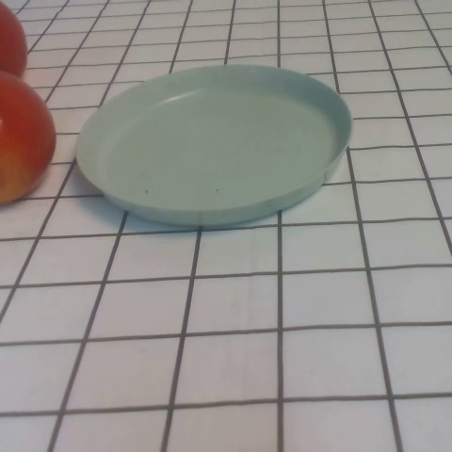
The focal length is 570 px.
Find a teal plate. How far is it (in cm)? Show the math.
Pixel: (212, 140)
Edges: (80, 169), (351, 123)
Size in pixels = sqrt((351 - 80)^2 + (169 - 123)^2) = 275 px
Physical size ≈ 19.2 cm
Depth = focal length * physical size / size in pixels = 570 * 19.2 / 275 = 39.8 cm
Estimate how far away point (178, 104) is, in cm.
46.5
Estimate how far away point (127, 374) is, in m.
0.281
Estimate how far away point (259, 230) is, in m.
0.357
